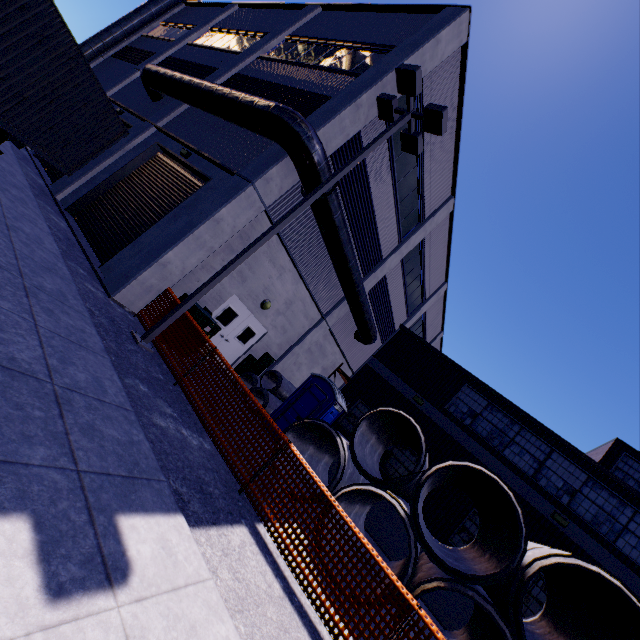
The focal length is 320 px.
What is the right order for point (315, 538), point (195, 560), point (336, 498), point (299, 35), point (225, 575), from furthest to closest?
point (299, 35) → point (336, 498) → point (315, 538) → point (225, 575) → point (195, 560)

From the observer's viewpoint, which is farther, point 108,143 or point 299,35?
point 299,35

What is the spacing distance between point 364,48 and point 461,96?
4494mm

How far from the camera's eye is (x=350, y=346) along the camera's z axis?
20.0 meters

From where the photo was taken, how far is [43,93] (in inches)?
285

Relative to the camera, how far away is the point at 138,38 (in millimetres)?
23328

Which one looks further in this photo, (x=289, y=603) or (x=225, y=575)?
(x=289, y=603)

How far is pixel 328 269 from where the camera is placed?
14.3m

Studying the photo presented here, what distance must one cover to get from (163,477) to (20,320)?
8.99 feet

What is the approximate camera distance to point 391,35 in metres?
12.1

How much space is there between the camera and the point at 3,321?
12.6 ft

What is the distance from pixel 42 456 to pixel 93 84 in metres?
9.33

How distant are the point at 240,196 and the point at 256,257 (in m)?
2.38

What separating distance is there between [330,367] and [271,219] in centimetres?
1148

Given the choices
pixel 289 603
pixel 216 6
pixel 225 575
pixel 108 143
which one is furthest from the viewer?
pixel 216 6

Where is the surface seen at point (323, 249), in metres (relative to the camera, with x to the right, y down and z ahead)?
(0.15, -2.94, 13.36)

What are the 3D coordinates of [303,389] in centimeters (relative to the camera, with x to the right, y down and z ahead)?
(-62, 263, 1212)

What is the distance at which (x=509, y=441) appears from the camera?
12.8 metres

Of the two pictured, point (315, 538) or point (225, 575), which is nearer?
point (225, 575)

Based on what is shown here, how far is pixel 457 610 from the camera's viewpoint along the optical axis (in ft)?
35.0

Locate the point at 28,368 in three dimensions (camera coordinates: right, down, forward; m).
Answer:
(-3.23, 0.54, 3.54)

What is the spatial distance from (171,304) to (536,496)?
552 inches

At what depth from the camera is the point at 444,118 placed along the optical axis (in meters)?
8.79
